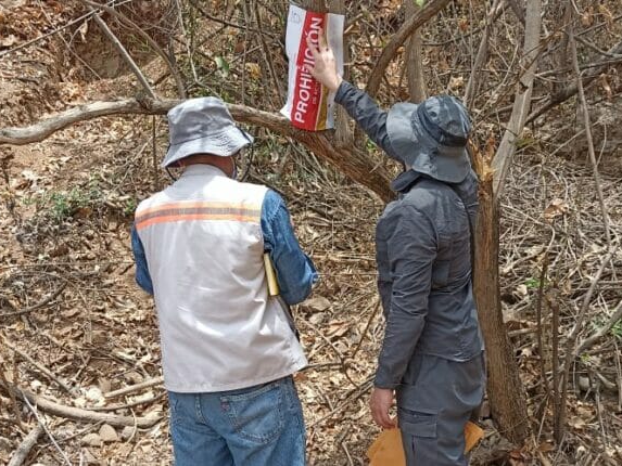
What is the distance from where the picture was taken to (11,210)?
19.3 feet

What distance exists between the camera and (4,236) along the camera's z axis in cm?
583

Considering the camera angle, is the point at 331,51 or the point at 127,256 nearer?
the point at 331,51

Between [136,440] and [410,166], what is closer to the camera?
[410,166]

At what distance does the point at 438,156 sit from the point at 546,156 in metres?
3.42

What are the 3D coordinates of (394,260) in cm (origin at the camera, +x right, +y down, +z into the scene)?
(28, 9, 255)

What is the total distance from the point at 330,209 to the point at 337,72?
3.28 meters

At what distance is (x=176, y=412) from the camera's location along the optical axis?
8.83 ft

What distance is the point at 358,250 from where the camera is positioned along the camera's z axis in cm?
556

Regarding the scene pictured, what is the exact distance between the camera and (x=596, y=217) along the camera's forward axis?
483 centimetres

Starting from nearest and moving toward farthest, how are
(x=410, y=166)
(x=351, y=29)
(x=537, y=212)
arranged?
(x=410, y=166) → (x=351, y=29) → (x=537, y=212)

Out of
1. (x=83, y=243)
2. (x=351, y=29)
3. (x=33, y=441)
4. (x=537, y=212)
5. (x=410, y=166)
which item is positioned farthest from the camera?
(x=83, y=243)

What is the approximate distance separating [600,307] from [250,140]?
246 cm

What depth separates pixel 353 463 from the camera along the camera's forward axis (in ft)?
12.4

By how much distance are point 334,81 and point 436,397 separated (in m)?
1.17

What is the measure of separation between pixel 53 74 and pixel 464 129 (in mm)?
5826

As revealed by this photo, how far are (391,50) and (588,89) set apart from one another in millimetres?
3711

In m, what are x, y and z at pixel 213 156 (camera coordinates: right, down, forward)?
(-0.33, -0.26, 2.57)

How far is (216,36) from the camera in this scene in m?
6.55

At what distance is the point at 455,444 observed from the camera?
280 centimetres

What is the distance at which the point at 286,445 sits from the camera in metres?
2.68

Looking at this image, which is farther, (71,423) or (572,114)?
(572,114)

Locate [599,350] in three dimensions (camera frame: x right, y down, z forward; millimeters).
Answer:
(1497, 611, 4006)
